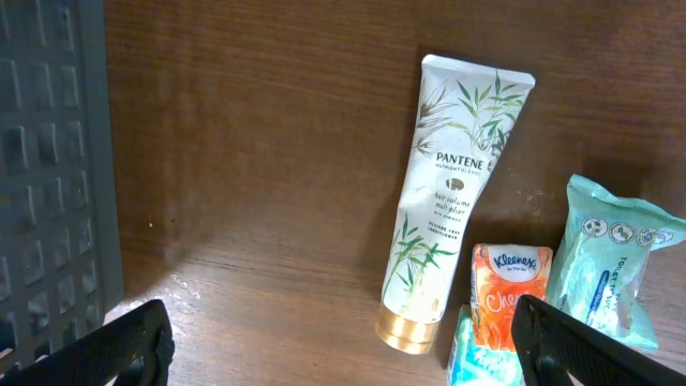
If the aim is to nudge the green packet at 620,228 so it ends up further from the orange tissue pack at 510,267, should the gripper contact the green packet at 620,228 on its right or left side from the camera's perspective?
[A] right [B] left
B
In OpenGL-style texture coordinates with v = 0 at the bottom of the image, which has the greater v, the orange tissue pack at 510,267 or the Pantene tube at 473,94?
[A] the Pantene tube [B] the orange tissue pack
A
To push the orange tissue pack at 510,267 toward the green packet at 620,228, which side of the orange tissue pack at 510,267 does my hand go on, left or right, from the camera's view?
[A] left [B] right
A
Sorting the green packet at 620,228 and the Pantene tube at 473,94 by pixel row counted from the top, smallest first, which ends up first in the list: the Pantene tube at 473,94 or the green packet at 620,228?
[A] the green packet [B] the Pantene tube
B
